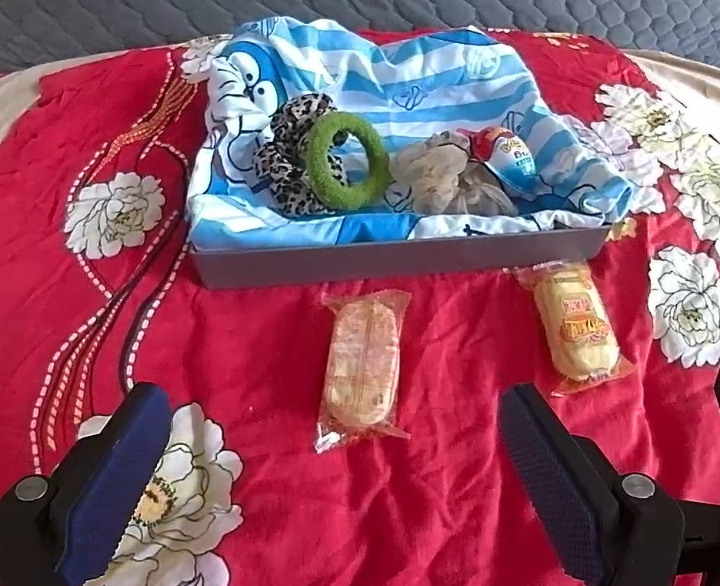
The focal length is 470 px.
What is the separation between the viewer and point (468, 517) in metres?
0.23

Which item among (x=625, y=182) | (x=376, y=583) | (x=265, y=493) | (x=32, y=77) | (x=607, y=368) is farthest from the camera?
(x=32, y=77)

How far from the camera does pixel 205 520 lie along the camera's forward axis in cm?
23.0

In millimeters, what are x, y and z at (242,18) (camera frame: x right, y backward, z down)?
(-165, -582, -388)

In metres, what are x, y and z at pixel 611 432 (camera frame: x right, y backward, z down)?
(0.155, -0.255, 0.087)

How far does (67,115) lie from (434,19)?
0.53 meters

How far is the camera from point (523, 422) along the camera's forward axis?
0.10 m

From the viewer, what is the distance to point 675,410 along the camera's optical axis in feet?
0.86

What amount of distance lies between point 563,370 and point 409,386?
96mm

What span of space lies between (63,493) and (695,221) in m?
0.47

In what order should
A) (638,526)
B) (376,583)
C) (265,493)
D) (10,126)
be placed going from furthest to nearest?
(10,126) > (265,493) > (376,583) > (638,526)

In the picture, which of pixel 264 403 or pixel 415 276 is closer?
pixel 264 403

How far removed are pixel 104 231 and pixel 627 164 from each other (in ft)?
1.57

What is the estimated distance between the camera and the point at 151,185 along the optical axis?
0.37 m

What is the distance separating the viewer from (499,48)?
40.1 centimetres

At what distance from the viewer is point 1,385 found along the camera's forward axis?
247mm

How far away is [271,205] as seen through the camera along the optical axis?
0.37 metres

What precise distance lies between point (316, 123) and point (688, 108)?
0.47 m

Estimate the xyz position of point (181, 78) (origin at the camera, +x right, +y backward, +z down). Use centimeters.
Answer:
(-20.2, -47.2, -24.1)

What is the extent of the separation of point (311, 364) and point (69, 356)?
161 mm

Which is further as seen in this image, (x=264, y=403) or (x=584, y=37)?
(x=584, y=37)

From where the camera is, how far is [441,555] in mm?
219

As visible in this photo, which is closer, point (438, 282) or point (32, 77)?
point (438, 282)
